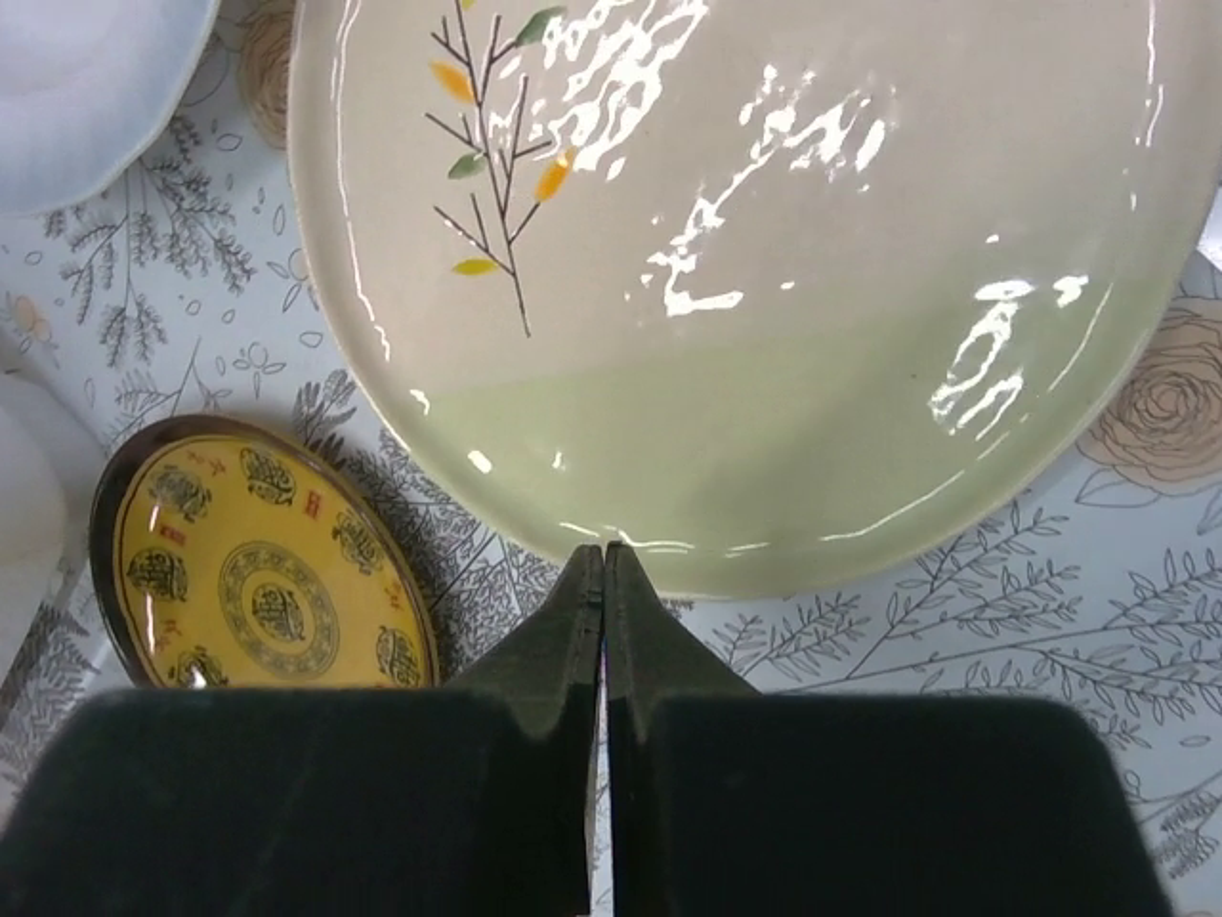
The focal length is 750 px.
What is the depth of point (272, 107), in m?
0.21
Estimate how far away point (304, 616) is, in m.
0.27
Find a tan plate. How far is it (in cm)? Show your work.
Position in the image: (764, 287)
Edges: (321, 299), (1169, 299)
Span in the image = 1169 − 321 = 848 px
Real span ≈ 20.4 cm
Distance = focal length × real span ÷ span in the image = 750 × 20.4 ÷ 848 = 18.0 cm
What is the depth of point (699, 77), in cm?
16.6
